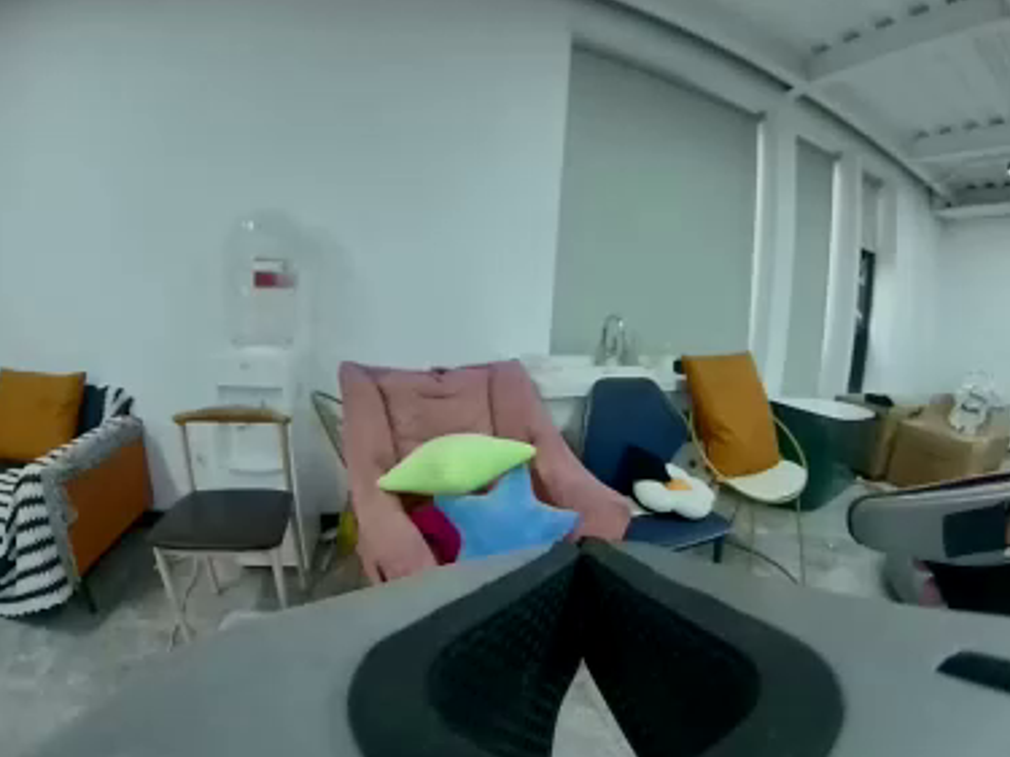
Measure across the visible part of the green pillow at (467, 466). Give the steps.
Actual size ≈ 33.2 cm
Endpoints: (397, 466), (529, 466)
Size in pixels = 529 − 397 = 132 px
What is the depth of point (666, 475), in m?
1.327
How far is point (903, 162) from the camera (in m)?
3.221
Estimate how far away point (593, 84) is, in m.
2.063
